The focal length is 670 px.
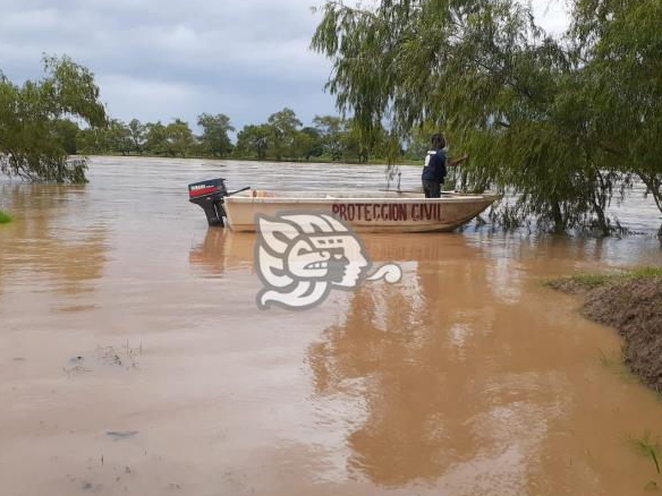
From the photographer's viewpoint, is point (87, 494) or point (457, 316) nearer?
point (87, 494)

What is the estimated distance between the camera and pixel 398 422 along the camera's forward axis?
165 inches

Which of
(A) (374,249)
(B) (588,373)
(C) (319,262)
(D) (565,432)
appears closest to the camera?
(D) (565,432)

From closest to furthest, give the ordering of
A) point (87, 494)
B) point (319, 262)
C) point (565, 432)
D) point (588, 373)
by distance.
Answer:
point (87, 494) < point (565, 432) < point (588, 373) < point (319, 262)

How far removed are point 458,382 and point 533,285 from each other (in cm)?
440

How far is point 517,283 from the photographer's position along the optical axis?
9.20 m

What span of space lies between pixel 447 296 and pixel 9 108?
19.0 metres

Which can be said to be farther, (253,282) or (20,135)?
(20,135)

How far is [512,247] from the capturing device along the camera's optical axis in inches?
527

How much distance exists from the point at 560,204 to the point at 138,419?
46.2ft

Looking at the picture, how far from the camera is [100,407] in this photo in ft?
13.8

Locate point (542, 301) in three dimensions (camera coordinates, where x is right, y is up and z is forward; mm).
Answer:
(2484, -634, 7878)

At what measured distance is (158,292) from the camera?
774cm

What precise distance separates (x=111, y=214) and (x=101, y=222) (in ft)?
6.70

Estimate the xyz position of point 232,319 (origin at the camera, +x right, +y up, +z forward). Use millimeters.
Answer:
(-960, -705, 6542)

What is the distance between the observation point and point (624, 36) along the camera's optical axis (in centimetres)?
1158

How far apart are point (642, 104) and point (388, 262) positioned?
5.79 metres

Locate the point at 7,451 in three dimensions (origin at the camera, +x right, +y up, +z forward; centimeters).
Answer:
(-173, -109, 356)

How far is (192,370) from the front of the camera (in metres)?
4.96

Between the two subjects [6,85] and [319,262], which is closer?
[319,262]

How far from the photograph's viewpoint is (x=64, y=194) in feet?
76.6

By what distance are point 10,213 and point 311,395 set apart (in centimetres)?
1437

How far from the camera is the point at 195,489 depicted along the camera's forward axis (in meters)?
3.27
